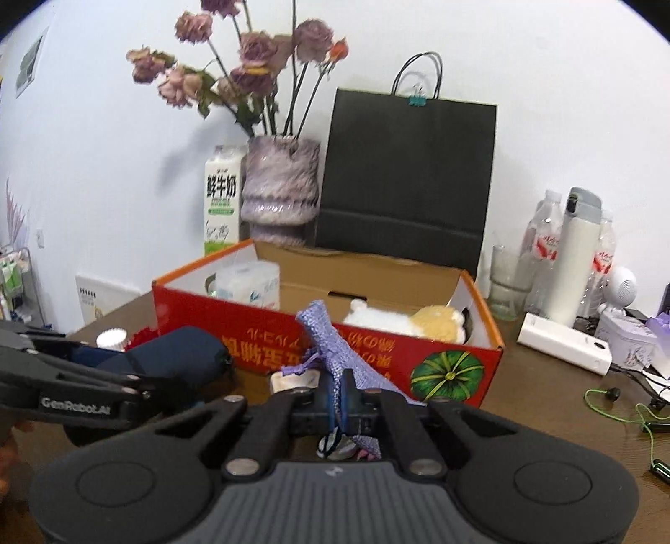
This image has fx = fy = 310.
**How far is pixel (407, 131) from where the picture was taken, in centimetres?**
41.0 cm

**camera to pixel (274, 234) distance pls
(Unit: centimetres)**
50.8 cm

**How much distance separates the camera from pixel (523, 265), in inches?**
16.3 in

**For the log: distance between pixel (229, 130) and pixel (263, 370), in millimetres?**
554 mm

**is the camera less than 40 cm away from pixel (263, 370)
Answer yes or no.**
Yes

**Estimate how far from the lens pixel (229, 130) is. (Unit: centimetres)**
57.5 cm

